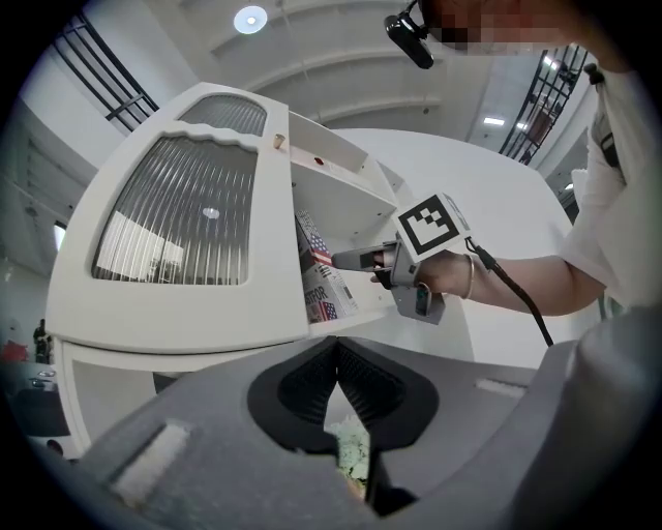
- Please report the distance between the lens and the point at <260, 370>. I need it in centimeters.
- The distance from the camera to the point at <260, 370> is 6.3cm.
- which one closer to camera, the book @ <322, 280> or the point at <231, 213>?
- In the comparison between the book @ <322, 280> and the point at <231, 213>, the closer to the camera is the point at <231, 213>.
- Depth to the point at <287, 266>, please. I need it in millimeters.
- The z-distance from the camera to the point at <287, 266> is 177mm.
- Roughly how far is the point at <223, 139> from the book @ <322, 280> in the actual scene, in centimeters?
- The direct distance between the point at <223, 139> and the book @ <322, 280> works out to 32.1cm.
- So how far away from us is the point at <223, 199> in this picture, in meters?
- Seen from the camera, the point at <223, 199> lies at a depth of 0.171m.
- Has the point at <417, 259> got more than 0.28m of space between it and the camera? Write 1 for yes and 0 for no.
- 0
